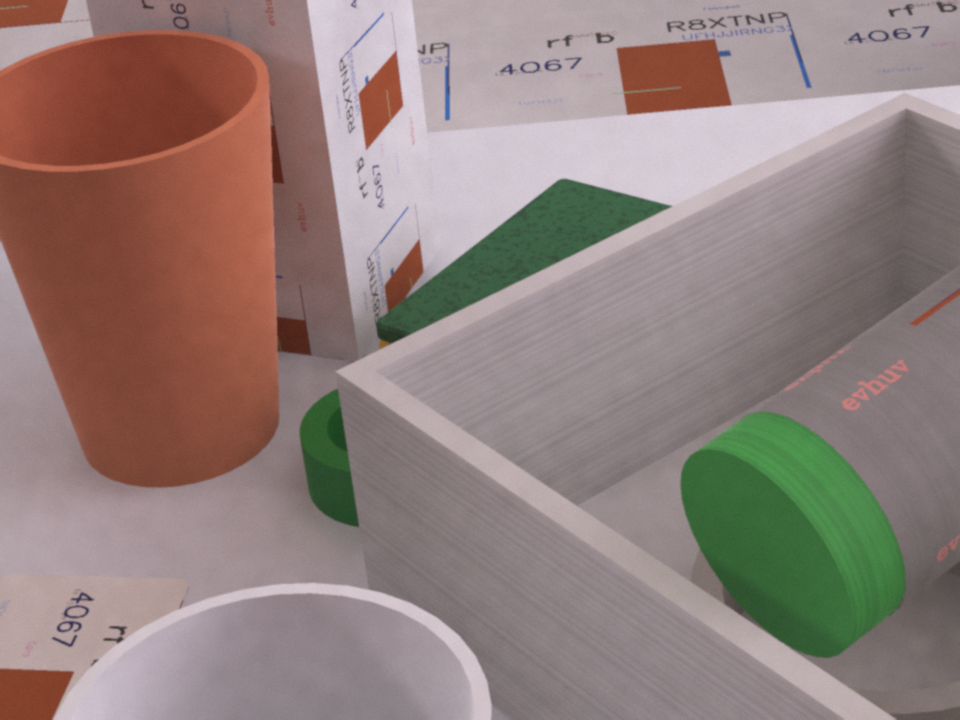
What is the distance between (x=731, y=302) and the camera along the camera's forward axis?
596 millimetres

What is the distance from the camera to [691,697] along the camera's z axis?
45.0cm

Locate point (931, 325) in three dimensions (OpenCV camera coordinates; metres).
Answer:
(0.095, -0.007, 0.456)

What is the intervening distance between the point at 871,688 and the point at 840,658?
0.042 feet

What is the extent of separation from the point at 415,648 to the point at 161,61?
0.269 meters

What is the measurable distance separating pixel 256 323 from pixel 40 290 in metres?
0.061

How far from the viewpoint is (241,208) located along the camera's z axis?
22.77 inches

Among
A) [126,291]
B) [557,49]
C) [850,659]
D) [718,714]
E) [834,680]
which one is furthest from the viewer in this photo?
[557,49]

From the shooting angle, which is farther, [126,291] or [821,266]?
[821,266]

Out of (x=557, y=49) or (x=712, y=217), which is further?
(x=557, y=49)

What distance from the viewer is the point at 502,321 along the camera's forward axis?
1.781ft

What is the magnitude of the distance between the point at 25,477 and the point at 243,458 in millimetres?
65

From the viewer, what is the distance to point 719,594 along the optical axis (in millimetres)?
515

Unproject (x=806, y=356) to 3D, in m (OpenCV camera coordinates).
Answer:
(0.095, -0.001, 0.627)

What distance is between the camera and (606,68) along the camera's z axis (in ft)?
7.466

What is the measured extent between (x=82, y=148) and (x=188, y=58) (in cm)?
4.2

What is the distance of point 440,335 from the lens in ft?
1.749

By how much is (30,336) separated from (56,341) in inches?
4.10

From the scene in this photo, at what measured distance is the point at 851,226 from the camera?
2.023ft

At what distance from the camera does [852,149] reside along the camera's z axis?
0.603 m

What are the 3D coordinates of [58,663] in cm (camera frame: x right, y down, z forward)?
(-10.9, 7.8, 55.7)

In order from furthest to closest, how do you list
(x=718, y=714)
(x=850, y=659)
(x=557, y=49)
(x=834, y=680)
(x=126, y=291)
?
(x=557, y=49) → (x=126, y=291) → (x=850, y=659) → (x=718, y=714) → (x=834, y=680)
